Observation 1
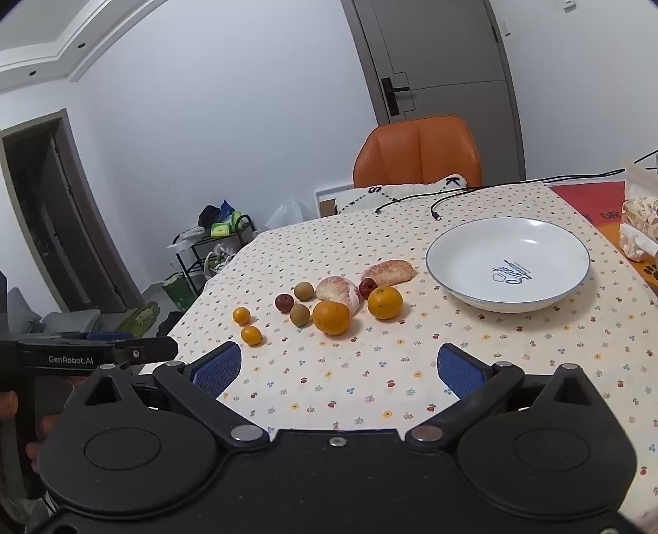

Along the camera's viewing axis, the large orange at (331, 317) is 0.335 m out.
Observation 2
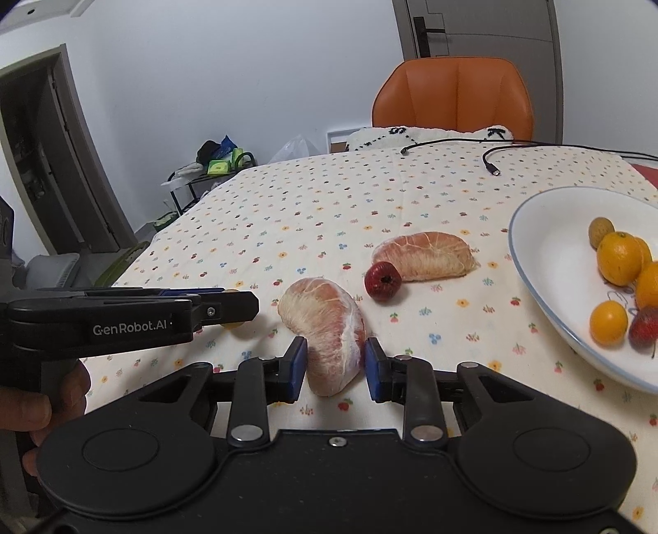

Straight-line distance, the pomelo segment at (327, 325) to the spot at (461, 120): 0.858 m.
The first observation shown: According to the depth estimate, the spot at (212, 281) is 0.593 m from the camera.
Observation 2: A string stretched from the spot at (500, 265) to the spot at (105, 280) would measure 2.696 m.
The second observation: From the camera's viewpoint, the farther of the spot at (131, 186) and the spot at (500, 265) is the spot at (131, 186).
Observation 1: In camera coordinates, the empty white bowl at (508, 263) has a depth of 0.361 m.
